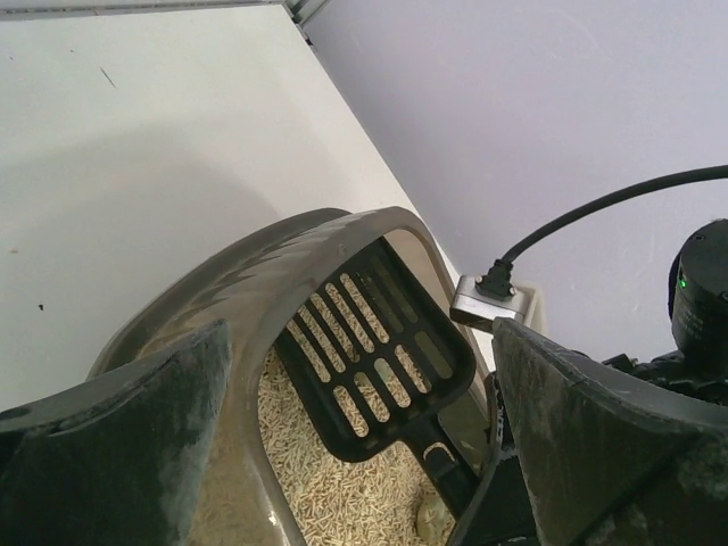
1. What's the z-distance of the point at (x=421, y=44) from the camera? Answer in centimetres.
54.9 centimetres
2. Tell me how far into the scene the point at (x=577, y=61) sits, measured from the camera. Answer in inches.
19.9 inches
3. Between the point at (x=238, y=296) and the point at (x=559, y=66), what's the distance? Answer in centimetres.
50.2 centimetres
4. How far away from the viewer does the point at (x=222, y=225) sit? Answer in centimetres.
31.4 centimetres
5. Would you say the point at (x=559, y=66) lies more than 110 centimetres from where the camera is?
No
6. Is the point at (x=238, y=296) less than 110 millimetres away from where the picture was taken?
No
